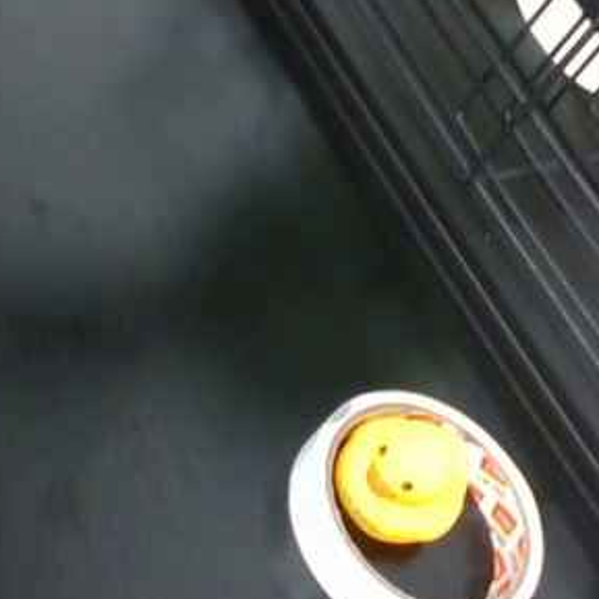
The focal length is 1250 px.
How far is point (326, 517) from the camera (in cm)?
43.1
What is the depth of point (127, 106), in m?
0.517
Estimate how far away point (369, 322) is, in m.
0.509
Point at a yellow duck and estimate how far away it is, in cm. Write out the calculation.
Location: (401, 465)
Edges: (334, 479), (467, 479)
Span in the image = 467 − 334 = 133 px
Real span ≈ 4.7 cm
Distance from the camera = focal length × real span / span in the image = 1250 × 4.7 / 133 = 44.2 cm
